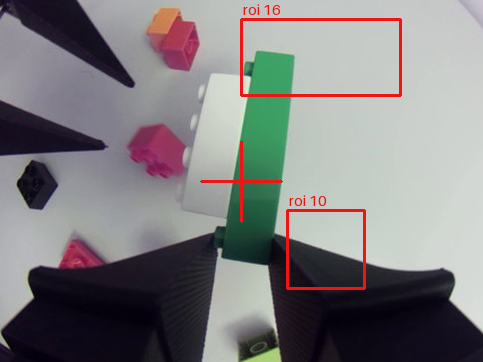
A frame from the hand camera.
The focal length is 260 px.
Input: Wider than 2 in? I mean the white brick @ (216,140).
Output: no
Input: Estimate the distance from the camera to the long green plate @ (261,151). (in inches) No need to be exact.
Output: around 5 in
